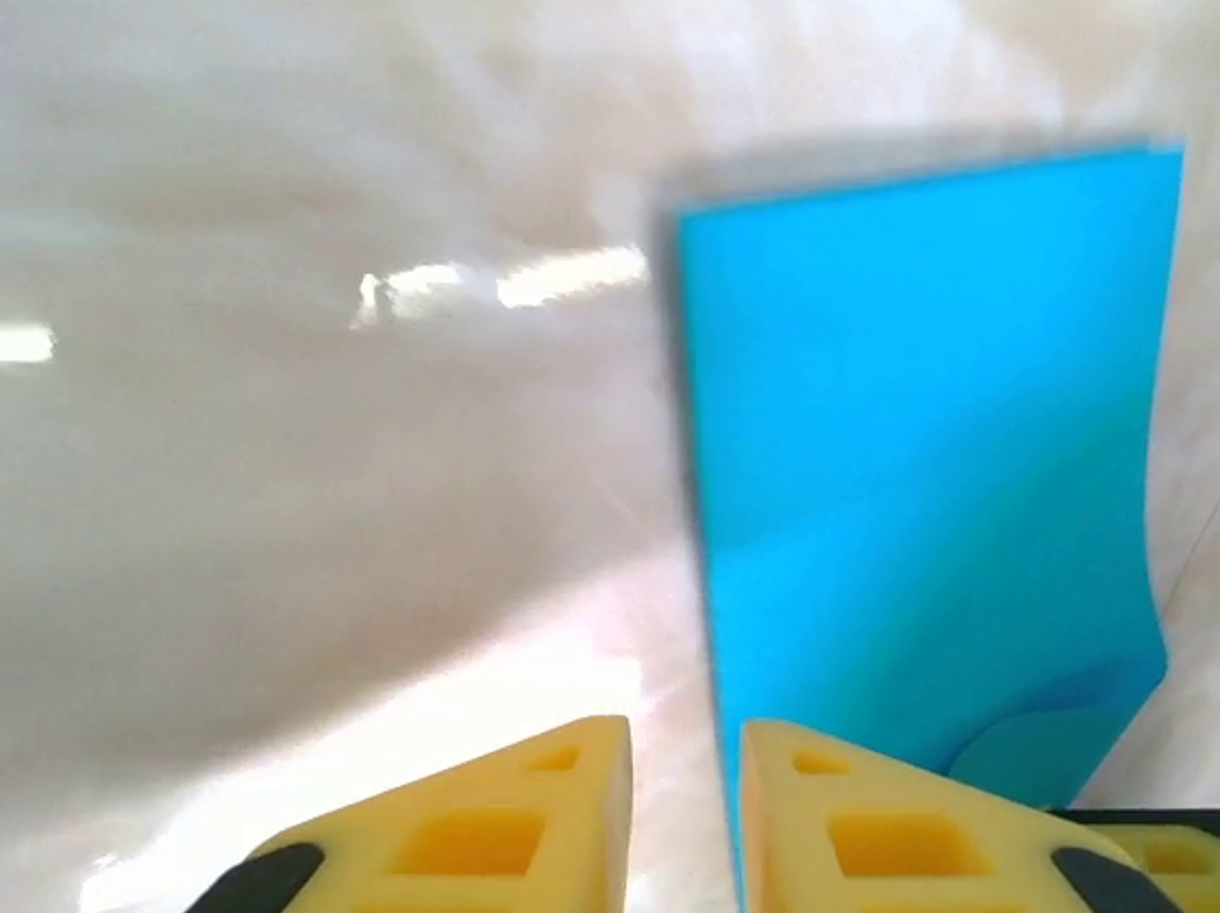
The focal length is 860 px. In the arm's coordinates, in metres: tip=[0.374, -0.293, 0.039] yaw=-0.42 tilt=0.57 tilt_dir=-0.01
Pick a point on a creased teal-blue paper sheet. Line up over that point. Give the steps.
Creased teal-blue paper sheet: pixel (920, 353)
Spot straight below the gripper: (595, 663)
Error right in the picture: about 0.053 m
Error up in the picture: about 0.039 m
Picture right, in the arm's axes = (cos(yaw), sin(yaw)) = (cos(-0.42), sin(-0.42)) = (0.913, -0.408)
Picture up, in the arm's axes = (-sin(yaw), cos(yaw)) = (0.408, 0.913)
Move = error right * picture right + error up * picture up = 0.053 * (0.913, -0.408) + 0.039 * (0.408, 0.913) = (0.064, 0.014) m
Goal = tip + move = (0.374, -0.293) + (0.064, 0.014) = (0.438, -0.279) m
Length of the move = sqrt(0.064^2 + 0.014^2) = 0.066 m
Already lined up (within 0.02 m)? 0.066 >= 0.02, so no
